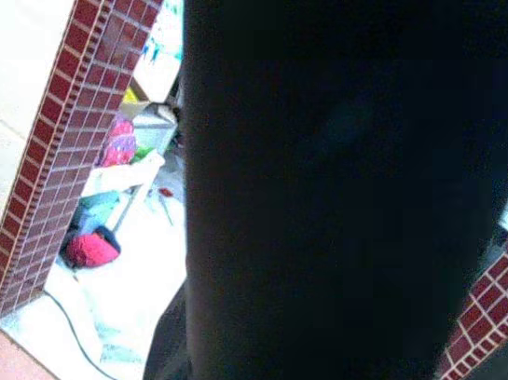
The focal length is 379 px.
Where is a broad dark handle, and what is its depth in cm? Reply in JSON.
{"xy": [325, 224], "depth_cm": 5.7}
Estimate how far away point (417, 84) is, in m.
0.054
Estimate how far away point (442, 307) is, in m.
0.062
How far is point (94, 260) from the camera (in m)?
1.323
